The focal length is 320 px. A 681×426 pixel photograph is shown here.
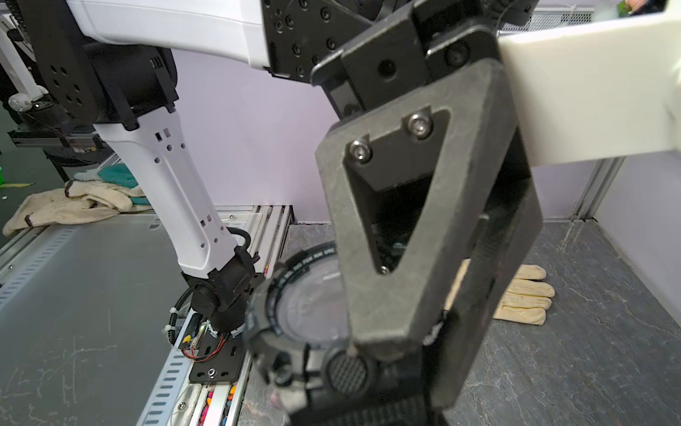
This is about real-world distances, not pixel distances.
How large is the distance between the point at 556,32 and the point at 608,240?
2.568 ft

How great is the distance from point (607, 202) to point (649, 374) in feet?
1.21

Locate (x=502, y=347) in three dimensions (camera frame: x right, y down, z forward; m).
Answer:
(0.258, 0.199, 0.475)

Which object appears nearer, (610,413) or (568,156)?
(568,156)

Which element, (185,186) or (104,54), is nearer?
(104,54)

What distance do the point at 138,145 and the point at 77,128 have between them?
4.6 centimetres

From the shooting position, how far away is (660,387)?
412 millimetres

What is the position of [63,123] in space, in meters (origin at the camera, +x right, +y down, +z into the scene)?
(-0.239, -0.071, 0.294)

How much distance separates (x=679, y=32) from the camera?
2.70 inches

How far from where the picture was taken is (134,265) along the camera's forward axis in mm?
655

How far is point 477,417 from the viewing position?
401 millimetres

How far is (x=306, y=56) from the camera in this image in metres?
0.17

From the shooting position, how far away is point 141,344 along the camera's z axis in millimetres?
518

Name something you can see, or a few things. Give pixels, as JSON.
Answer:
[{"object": "watch", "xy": [298, 308]}]

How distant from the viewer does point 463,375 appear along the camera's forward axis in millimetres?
75

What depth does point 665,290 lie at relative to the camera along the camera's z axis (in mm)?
522

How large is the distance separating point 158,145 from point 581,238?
0.79m

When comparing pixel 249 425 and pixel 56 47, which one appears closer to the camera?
pixel 56 47
